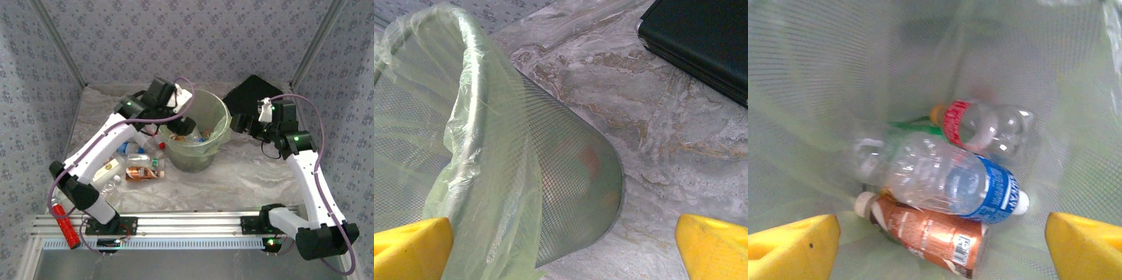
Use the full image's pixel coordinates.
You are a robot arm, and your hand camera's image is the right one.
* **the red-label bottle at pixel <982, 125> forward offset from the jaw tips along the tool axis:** 6.1 inches
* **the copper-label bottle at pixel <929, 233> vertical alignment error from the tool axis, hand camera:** 4.6 inches down
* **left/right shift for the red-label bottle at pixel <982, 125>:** 1.7 inches right
